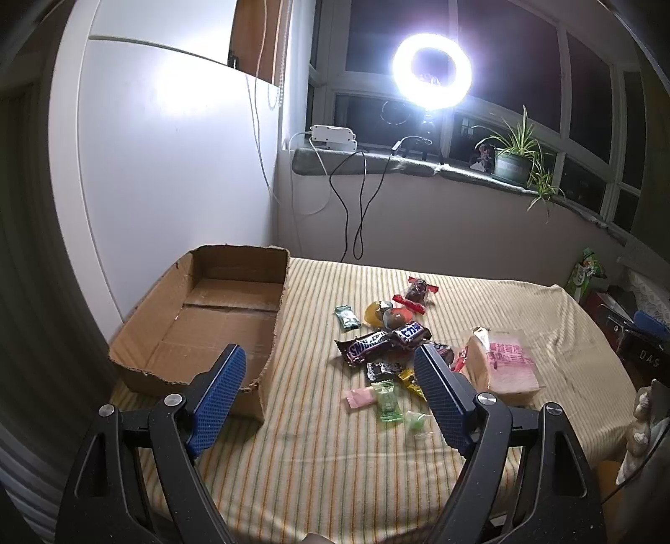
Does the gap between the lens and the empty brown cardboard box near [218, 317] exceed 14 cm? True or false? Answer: true
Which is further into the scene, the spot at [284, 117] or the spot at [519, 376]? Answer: spot at [284, 117]
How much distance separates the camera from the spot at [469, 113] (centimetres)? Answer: 109.4
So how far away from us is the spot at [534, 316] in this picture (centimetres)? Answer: 37.0
